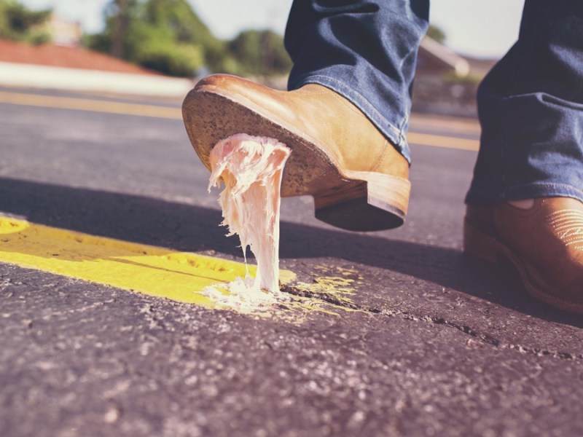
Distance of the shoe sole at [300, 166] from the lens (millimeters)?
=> Looks like 851mm.
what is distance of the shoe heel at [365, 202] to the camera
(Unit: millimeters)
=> Depth: 923mm.
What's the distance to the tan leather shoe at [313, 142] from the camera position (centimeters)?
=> 83.2cm.
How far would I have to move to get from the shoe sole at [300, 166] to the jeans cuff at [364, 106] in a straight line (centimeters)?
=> roughly 12.6cm
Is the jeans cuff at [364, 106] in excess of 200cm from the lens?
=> No
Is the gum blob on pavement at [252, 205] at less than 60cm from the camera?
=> No
